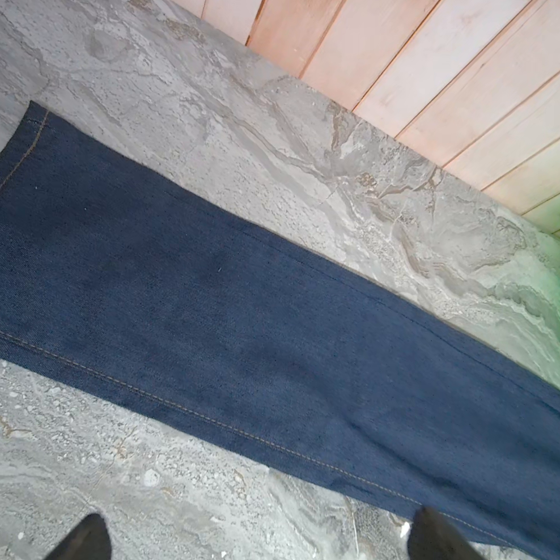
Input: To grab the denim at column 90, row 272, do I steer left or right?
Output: Left.
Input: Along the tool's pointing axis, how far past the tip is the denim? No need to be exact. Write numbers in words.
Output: One hundred ninety-four millimetres.
